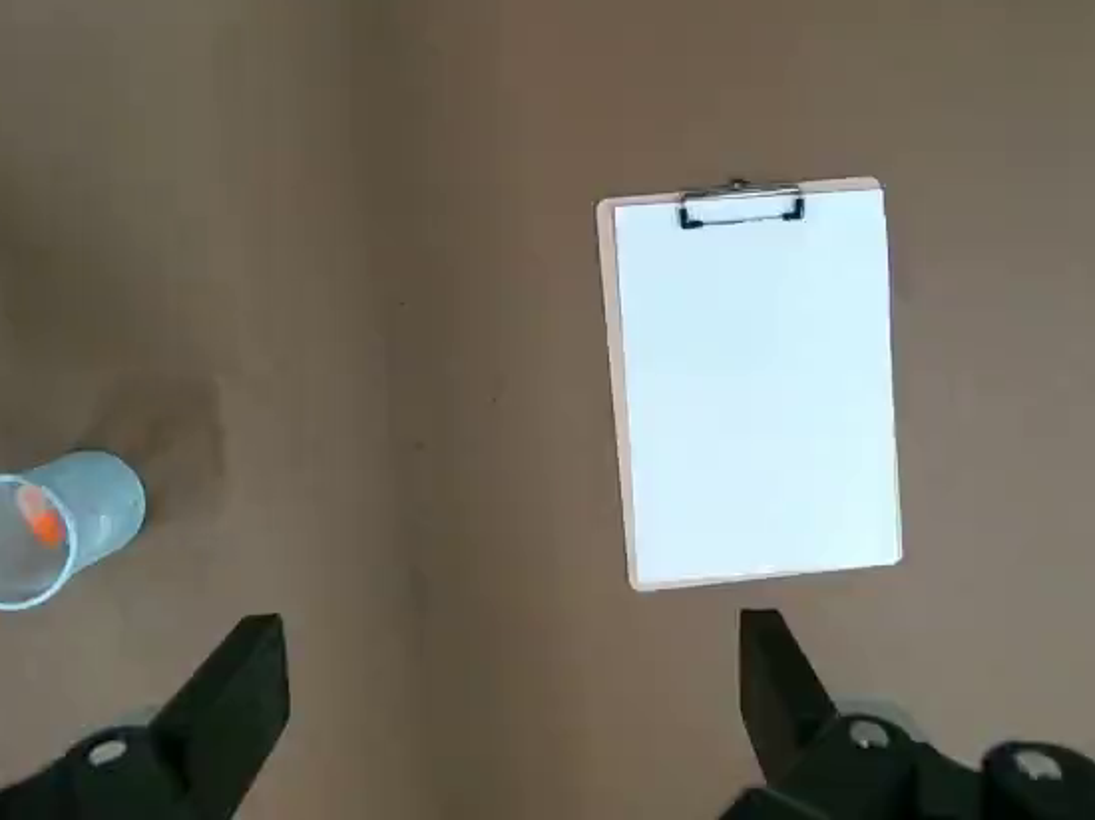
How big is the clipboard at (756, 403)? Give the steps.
Actual size ≈ 31.3 cm
Opposite edges: (738, 179), (771, 576)
Apparent size = √((771 - 738)² + (576 - 179)²) = 398 px
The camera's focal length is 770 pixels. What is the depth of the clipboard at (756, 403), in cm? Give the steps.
Distance = focal length · actual size / apparent size = 770 · 31.3 / 398 = 60.6 cm
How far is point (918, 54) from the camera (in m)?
0.593
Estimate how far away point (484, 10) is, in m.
0.582
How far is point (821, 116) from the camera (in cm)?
59.3
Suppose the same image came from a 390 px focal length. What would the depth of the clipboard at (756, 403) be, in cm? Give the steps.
Distance = focal length · actual size / apparent size = 390 · 31.3 / 398 = 30.7 cm
